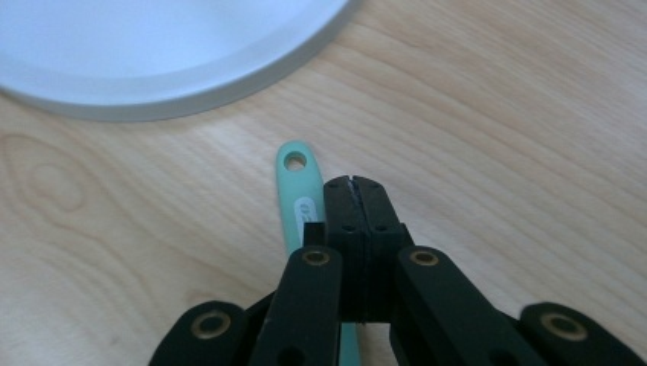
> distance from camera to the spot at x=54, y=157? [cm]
12.4 centimeters
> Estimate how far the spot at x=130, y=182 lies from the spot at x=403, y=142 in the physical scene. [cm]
10.4 centimeters
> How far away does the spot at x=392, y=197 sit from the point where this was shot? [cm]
12.2 centimeters
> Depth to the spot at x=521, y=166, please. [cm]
12.5 centimeters
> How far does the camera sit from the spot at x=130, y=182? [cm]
12.2 centimeters
